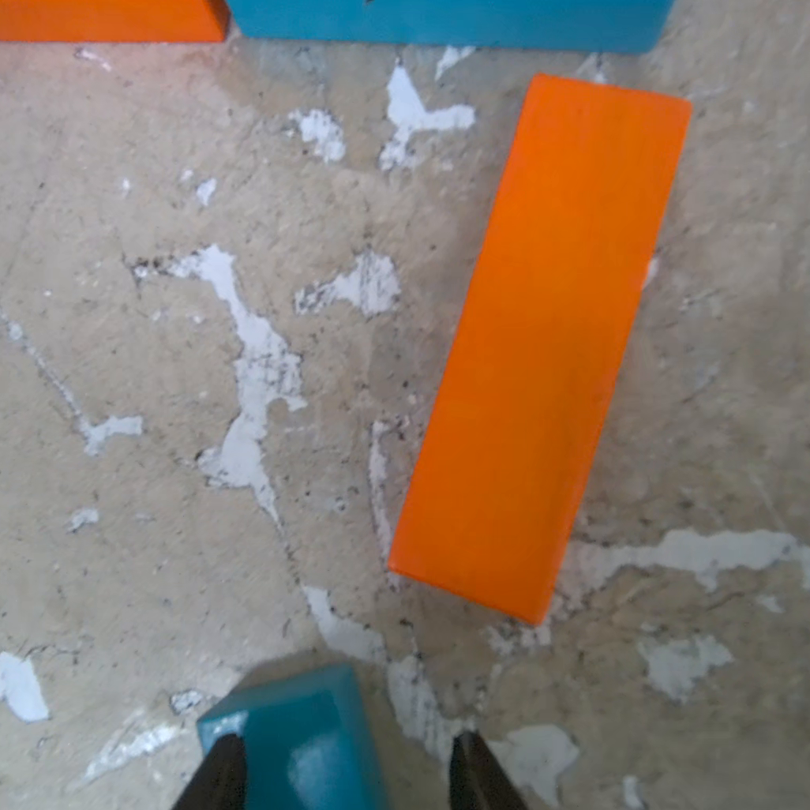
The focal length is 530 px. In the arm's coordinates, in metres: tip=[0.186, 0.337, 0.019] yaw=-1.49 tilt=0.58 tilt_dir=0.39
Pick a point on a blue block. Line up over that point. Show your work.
Blue block: pixel (589, 20)
Where the gripper would land: (348, 766)
Offset right in the picture ≈ 0.046 m
Offset up in the picture ≈ 0.130 m
Picture right, in the arm's axes = (cos(yaw), sin(yaw)) = (cos(-1.49), sin(-1.49)) = (0.081, -0.997)
Picture up, in the arm's axes = (-sin(yaw), cos(yaw)) = (0.997, 0.081)
Move = offset right * picture right + offset up * picture up = 0.046 * (0.081, -0.997) + 0.130 * (0.997, 0.081) = (0.133, -0.035) m
Target = tip + move = (0.186, 0.337) + (0.133, -0.035) = (0.319, 0.302) m
Distance to move = sqrt(0.133^2 + (-0.035)^2) = 0.138 m
Lined up to begin with (within 0.02 m)? 0.138 >= 0.02, so no
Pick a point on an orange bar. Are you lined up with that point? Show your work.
Orange bar: pixel (579, 211)
Where the gripper would land: (348, 766)
Offset right in the picture ≈ 0.042 m
Offset up in the picture ≈ 0.092 m
Picture right, in the arm's axes = (cos(yaw), sin(yaw)) = (cos(-1.49), sin(-1.49)) = (0.081, -0.997)
Picture up, in the arm's axes = (-sin(yaw), cos(yaw)) = (0.997, 0.081)
Move = offset right * picture right + offset up * picture up = 0.042 * (0.081, -0.997) + 0.092 * (0.997, 0.081) = (0.095, -0.034) m
Target = tip + move = (0.186, 0.337) + (0.095, -0.034) = (0.281, 0.303) m
Distance to move = sqrt(0.095^2 + (-0.034)^2) = 0.101 m
Lined up (within 0.02 m)? 0.101 >= 0.02, so no
